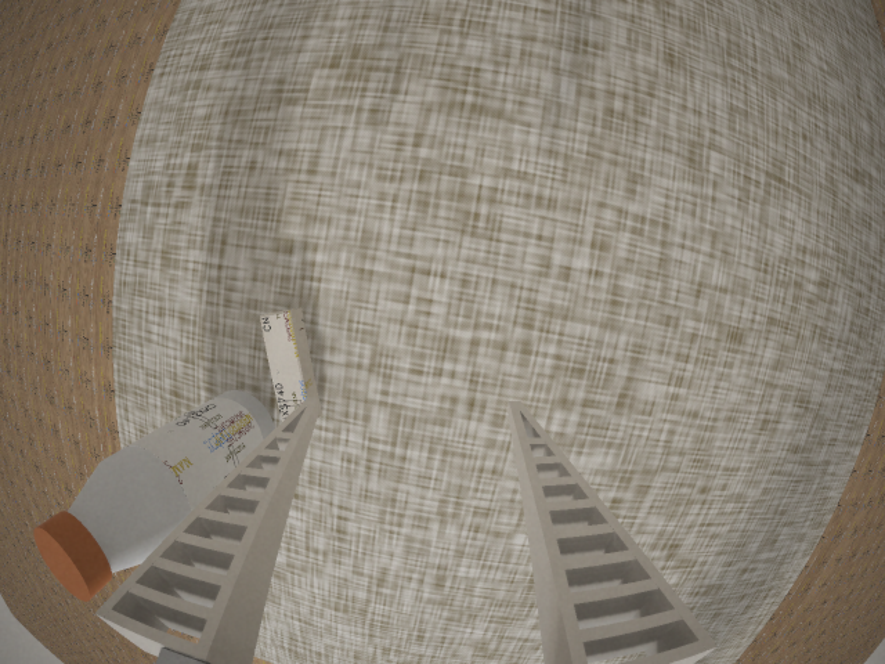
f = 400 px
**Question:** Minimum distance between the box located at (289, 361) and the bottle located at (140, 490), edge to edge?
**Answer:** 1.5 centimeters

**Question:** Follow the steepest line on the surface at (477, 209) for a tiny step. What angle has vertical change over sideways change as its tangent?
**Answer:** 0 deg

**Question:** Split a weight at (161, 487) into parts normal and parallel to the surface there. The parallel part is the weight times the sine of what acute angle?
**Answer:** 90 deg

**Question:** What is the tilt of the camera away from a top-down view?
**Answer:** 10 deg

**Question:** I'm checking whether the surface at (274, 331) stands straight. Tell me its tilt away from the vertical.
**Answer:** 90 deg

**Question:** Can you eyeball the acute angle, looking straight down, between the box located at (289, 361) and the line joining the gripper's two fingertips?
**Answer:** 81 deg

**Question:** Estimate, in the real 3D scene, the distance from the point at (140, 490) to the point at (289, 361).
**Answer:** 9.5 centimeters

